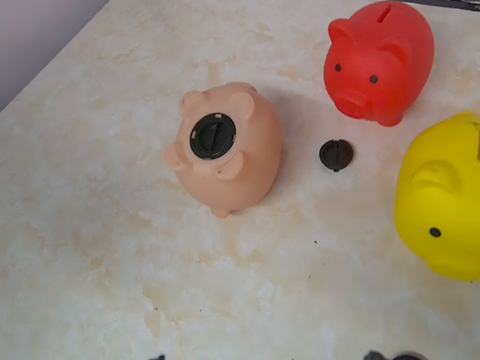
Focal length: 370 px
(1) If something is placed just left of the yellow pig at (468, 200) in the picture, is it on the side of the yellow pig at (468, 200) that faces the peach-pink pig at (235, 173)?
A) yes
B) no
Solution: A) yes
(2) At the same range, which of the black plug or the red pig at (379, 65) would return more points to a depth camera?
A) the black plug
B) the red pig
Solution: B) the red pig
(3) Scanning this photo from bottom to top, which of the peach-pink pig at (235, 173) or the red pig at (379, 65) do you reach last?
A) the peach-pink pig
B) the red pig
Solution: B) the red pig
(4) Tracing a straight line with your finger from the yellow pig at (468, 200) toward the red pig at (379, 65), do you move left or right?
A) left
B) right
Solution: A) left
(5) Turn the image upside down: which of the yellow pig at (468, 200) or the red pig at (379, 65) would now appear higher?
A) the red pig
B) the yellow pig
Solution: B) the yellow pig
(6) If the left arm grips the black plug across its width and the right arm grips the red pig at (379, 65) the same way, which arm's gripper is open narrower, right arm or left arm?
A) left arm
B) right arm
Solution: A) left arm
